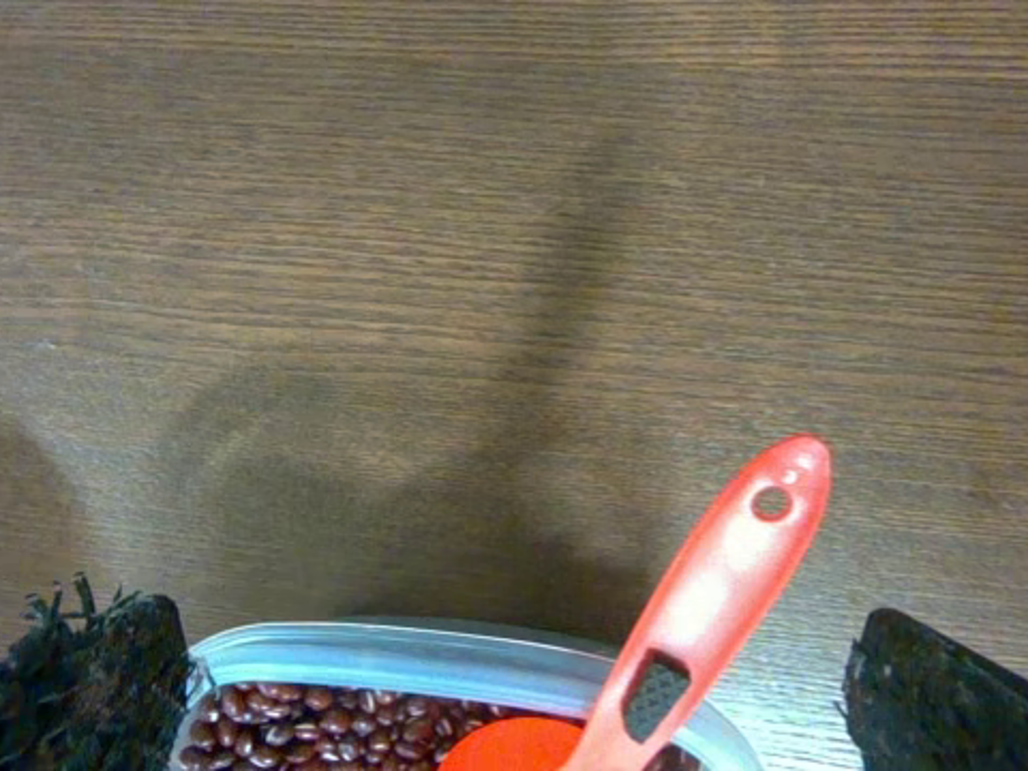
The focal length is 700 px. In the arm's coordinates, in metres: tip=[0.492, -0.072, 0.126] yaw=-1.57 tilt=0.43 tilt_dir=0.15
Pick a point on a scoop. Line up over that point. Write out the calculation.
Scoop: at (718, 579)
Going straight down, the gripper lands at: (557, 488)
Error right in the picture ~ 0.034 m
Error up in the picture ~ -0.002 m
Picture right, in the arm's axes = (cos(yaw), sin(yaw)) = (cos(-1.57), sin(-1.57)) = (0.001, -1.000)
Picture up, in the arm's axes = (-sin(yaw), cos(yaw)) = (1.000, 0.001)
Move = error right * picture right + error up * picture up = 0.034 * (0.001, -1.000) + (-0.002) * (1.000, 0.001) = (-0.002, -0.034) m
Goal = tip + move = (0.492, -0.072) + (-0.002, -0.034) = (0.490, -0.106) m
Distance to move = sqrt((-0.002)**2 + (-0.034)**2) = 0.034 m
Lined up before the move (within 0.02 m)? 0.034 >= 0.02, so no
